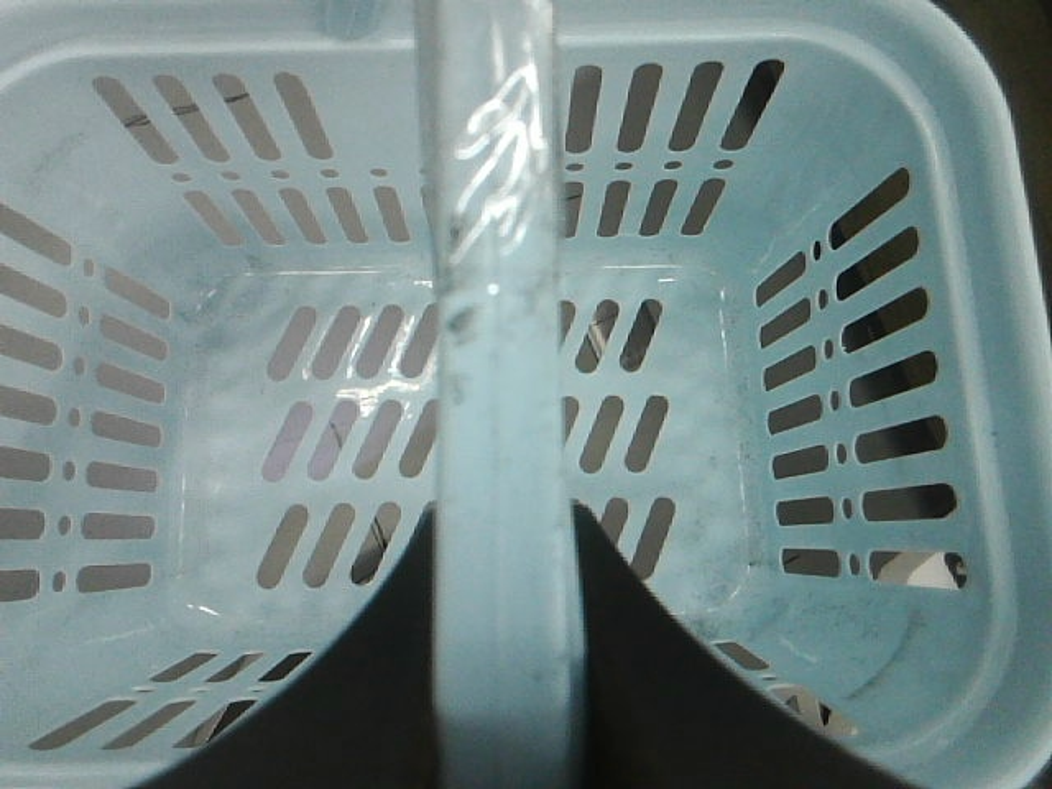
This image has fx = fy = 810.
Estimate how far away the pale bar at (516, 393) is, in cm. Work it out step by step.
Physical span ≈ 1.3 cm
Edge pixels: (438, 396), (560, 392)
Span in pixels = √((560 − 438)² + (396 − 392)²) = 122 px
Depth = focal length × physical span / span in pixels = 810 × 1.3 / 122 = 8.6 cm
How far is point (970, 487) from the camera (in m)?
0.193
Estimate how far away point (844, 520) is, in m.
0.254
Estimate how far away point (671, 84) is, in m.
0.233
